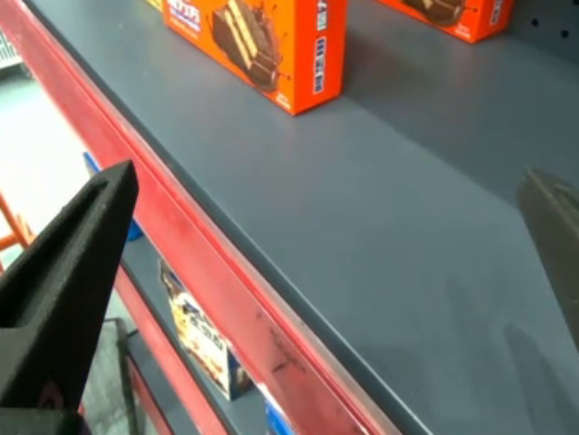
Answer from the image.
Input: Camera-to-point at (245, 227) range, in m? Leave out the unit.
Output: 0.270
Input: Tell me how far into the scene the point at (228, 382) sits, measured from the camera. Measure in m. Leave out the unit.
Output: 0.592
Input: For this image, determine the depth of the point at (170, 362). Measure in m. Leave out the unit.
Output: 0.659
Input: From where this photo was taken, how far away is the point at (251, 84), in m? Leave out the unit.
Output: 0.357
